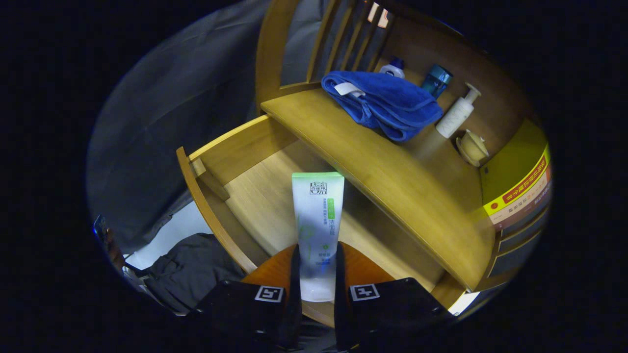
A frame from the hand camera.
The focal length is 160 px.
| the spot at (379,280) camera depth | 7.4 cm |
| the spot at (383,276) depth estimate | 7.8 cm |
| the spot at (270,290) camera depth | 6.1 cm |
